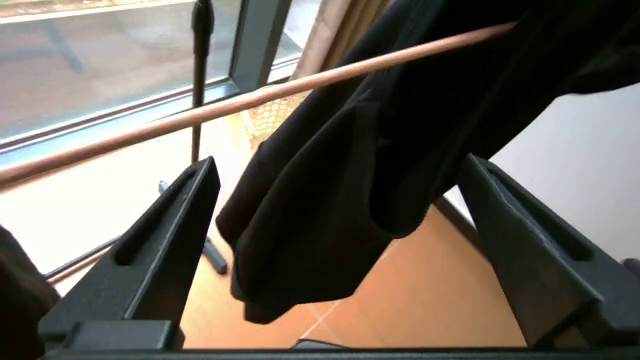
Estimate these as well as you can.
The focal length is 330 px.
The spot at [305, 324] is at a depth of 1061mm.
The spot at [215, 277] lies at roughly 1052mm from the camera.
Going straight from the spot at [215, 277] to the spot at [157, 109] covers 708mm.
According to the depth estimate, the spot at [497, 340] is 1259mm from the camera.
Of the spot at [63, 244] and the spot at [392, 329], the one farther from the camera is the spot at [392, 329].
